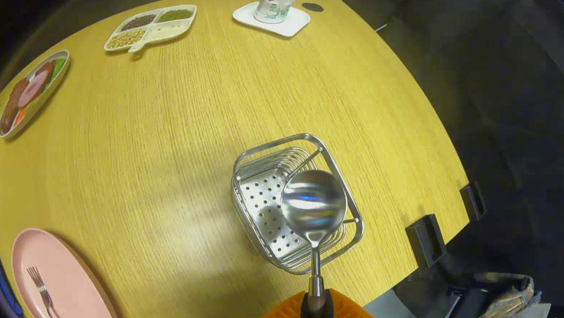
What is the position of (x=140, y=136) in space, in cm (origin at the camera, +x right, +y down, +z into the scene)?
(-17.6, -4.0, 25.7)

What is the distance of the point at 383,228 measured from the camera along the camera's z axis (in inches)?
11.11

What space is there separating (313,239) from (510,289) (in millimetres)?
1163

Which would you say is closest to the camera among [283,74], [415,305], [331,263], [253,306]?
[253,306]

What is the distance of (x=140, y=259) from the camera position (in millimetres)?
197

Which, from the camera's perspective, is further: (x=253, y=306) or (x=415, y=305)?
(x=415, y=305)

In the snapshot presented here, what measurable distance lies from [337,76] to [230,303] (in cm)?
41.7

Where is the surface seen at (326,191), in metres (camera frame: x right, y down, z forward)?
(0.028, 0.024, 0.150)

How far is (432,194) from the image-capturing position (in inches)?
13.07

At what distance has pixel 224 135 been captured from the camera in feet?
0.934

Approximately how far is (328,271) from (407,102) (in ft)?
1.288

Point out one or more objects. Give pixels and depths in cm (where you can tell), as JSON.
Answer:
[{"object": "pink oval plate", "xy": [84, 293]}, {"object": "thin metal fork", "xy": [43, 293]}, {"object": "silver wire cutlery holder", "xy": [264, 203]}, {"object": "shiny metal spoon", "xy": [315, 205], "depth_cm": 14.6}]

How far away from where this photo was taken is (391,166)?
331 mm

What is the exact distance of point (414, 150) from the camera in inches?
14.25

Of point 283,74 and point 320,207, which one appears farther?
point 283,74

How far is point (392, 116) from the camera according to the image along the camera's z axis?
0.383 m

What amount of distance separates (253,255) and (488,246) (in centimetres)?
98.0

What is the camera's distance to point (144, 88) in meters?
0.289
